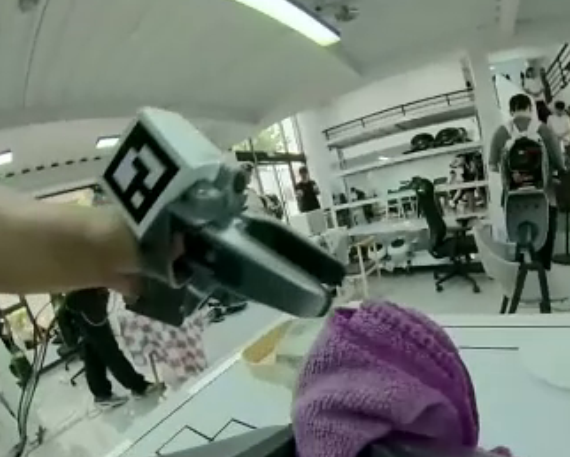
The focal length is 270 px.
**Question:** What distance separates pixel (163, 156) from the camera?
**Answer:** 6.8in

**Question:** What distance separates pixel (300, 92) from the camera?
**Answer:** 197.9in

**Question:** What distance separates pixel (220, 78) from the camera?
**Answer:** 157.5in

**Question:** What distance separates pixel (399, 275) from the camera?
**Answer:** 150.7in

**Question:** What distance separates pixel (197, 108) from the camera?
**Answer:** 186.6in

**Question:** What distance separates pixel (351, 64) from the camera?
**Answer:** 163.6in

